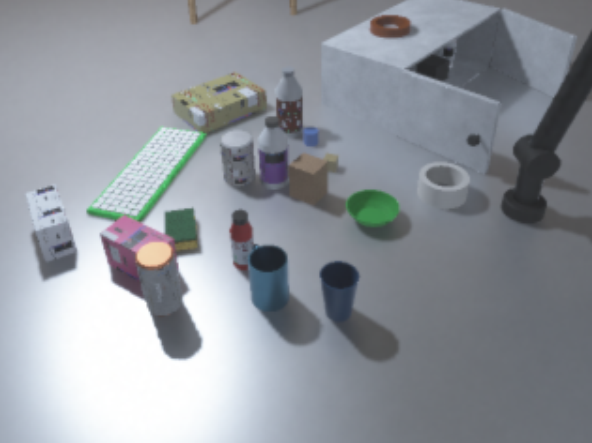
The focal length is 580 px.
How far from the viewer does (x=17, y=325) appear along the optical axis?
1.013 metres

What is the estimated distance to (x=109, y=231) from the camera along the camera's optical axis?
3.528ft

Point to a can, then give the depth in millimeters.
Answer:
[158, 278], 965 millimeters

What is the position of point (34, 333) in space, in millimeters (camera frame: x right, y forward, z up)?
(-455, 1001, -193)

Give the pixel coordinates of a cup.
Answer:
(339,299)

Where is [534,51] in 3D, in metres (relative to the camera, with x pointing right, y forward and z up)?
(0.643, 1.572, 0.463)

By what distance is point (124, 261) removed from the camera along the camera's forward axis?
1077mm

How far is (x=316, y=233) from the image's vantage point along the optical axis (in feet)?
3.896

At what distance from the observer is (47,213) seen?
1117mm

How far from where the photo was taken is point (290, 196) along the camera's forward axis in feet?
4.195

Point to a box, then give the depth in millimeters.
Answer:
(218, 102), 1492 millimeters

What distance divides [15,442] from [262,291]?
0.430m

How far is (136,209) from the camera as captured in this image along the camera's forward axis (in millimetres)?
1225

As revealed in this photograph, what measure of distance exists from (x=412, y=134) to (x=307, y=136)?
0.834 feet

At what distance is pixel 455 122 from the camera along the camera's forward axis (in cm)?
130.7
